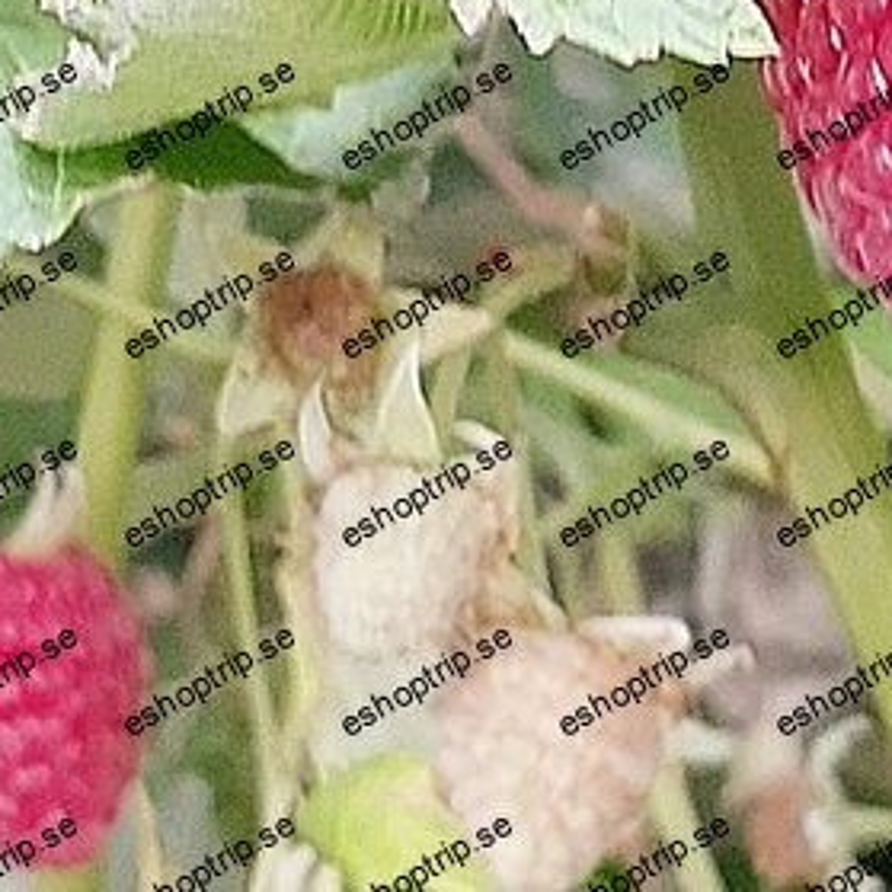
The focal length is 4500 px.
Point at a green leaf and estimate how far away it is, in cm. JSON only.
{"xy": [225, 36], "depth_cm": 21.5}
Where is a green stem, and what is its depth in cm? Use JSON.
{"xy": [119, 369], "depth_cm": 29.3}
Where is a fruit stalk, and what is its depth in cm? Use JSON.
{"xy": [852, 449], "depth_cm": 25.7}
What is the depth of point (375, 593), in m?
0.268
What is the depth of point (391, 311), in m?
0.277
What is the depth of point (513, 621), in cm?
27.2
